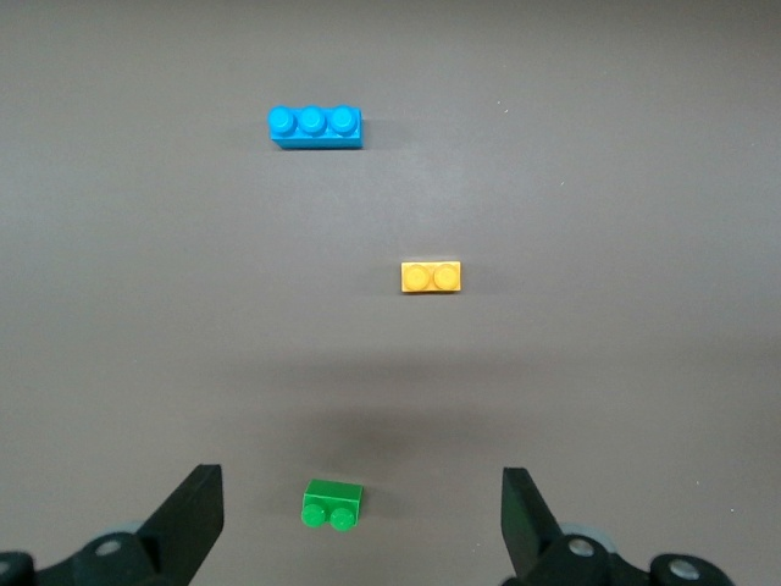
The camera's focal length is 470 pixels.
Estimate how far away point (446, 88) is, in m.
0.52
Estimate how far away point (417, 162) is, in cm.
52.8
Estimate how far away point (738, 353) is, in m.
0.54
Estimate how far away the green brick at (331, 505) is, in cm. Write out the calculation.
True span ≈ 6.4 cm
Opposite edges: (302, 501), (359, 509)
Span in pixels = √((359 - 302)² + (509 - 501)²) = 58 px
Depth = focal length · true span / span in pixels = 470 · 6.4 / 58 = 51.9 cm
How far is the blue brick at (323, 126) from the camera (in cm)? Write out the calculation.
True span ≈ 9.4 cm
Opposite edges: (270, 126), (361, 126)
Span in pixels = 361 - 270 = 91 px
Depth = focal length · true span / span in pixels = 470 · 9.4 / 91 = 48.5 cm
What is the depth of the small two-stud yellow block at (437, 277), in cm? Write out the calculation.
True span ≈ 6.0 cm
Opposite edges: (402, 277), (459, 277)
Span in pixels = 459 - 402 = 57 px
Depth = focal length · true span / span in pixels = 470 · 6.0 / 57 = 49.5 cm
